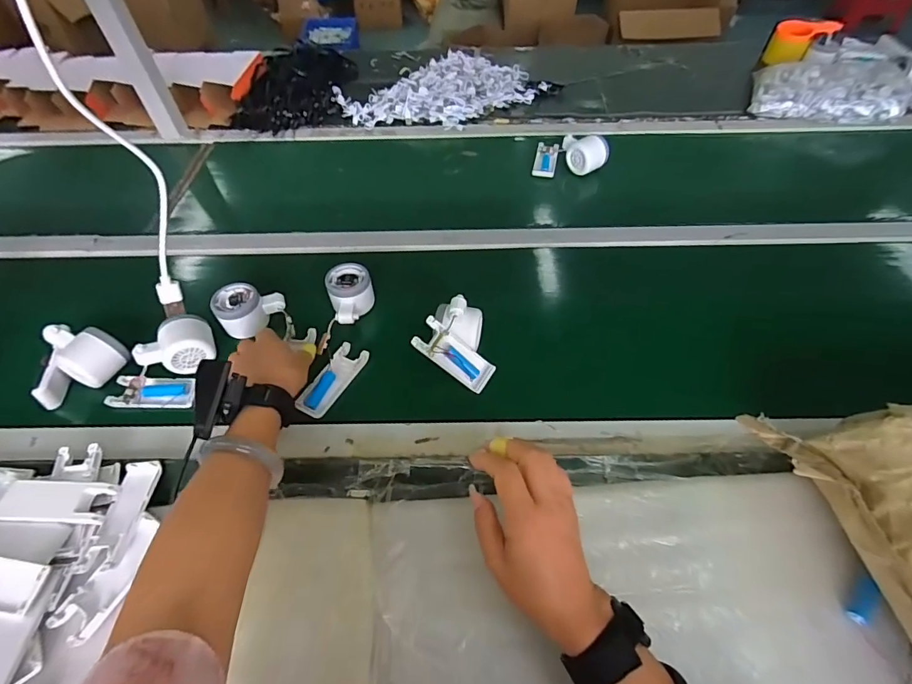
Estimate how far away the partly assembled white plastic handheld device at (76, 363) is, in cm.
52.8
